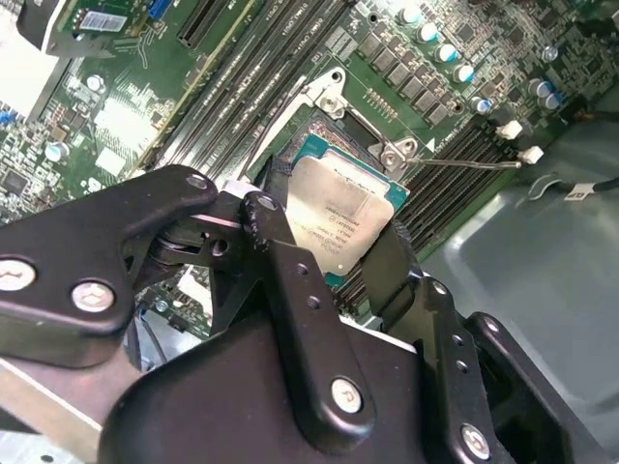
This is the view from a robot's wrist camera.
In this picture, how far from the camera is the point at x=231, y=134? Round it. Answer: The camera is 21 cm from the point at x=231, y=134.
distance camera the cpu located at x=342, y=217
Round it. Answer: Close to 15 cm.
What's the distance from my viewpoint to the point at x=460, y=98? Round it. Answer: Roughly 21 cm.
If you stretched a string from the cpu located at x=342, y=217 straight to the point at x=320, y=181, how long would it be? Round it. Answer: It's about 2 cm.
